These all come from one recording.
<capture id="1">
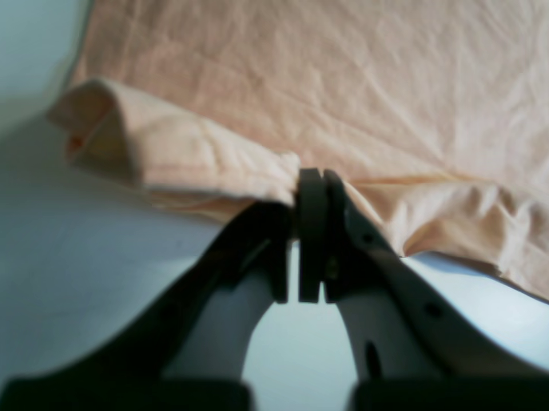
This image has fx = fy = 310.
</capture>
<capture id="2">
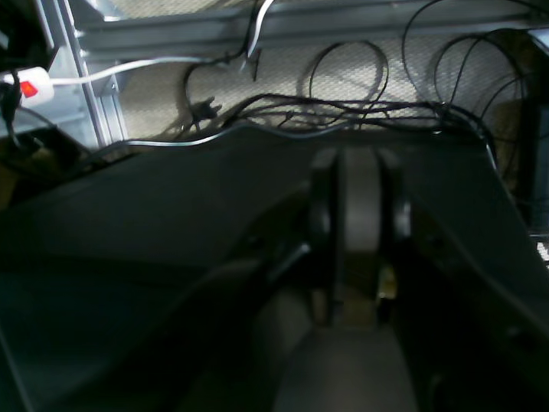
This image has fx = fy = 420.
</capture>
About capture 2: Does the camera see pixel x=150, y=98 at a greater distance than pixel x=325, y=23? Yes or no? yes
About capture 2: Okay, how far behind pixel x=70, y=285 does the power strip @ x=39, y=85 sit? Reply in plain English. 32.4 cm, approximately.
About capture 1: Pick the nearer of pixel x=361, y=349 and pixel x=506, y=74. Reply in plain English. I'd say pixel x=361, y=349.
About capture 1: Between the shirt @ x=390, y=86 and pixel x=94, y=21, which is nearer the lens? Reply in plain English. pixel x=94, y=21
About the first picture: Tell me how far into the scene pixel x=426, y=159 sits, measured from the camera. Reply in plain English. It's about 21.8 cm away.
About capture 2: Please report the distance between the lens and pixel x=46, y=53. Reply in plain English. 76.7 cm from the camera.
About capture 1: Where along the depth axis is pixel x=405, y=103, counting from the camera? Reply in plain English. 21.7 cm or so.
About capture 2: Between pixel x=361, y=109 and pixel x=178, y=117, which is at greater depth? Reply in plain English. I'd go with pixel x=178, y=117.
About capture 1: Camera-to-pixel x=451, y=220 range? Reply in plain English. Approximately 20.1 cm.
